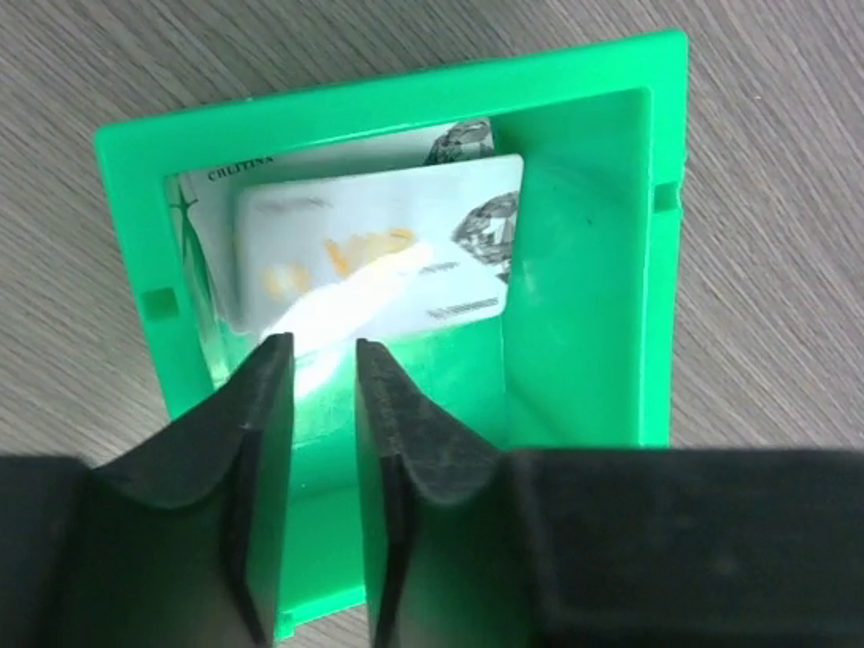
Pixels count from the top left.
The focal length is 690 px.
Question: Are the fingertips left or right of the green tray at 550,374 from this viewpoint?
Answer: Left.

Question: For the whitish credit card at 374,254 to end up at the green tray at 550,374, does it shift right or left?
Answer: Right.

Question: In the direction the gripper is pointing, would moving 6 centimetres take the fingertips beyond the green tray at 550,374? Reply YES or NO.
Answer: YES.

